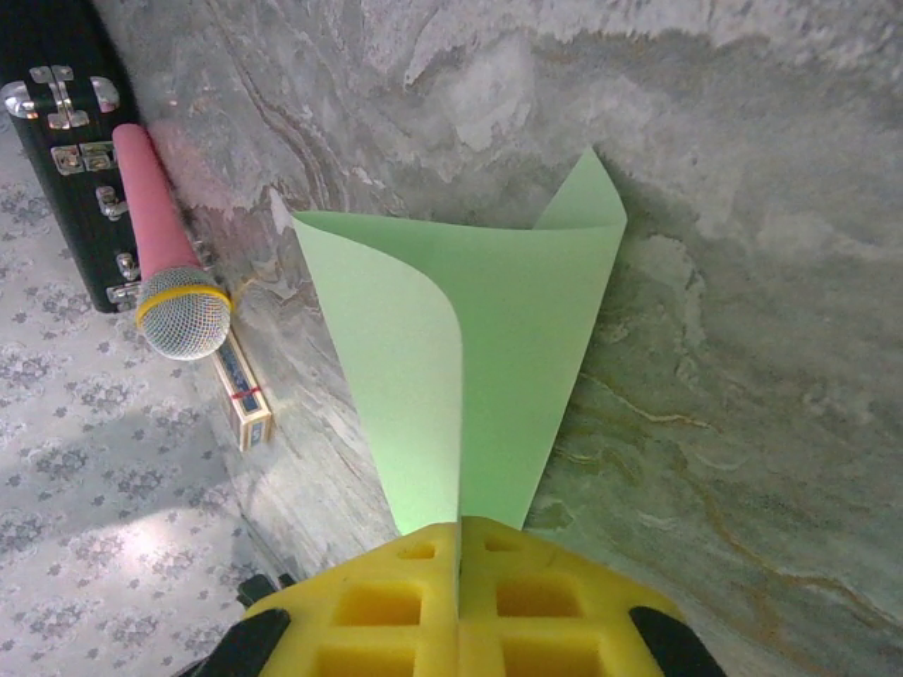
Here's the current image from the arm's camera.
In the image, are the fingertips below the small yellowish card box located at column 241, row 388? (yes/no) Yes
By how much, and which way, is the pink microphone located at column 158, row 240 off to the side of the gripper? Left 18.0 centimeters
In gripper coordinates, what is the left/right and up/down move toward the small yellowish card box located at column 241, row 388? Left 13.4 centimeters, then down 10.5 centimeters
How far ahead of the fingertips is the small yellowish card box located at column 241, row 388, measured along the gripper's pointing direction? About 23.4 centimeters
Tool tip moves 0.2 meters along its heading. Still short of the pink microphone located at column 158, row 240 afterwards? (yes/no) Yes
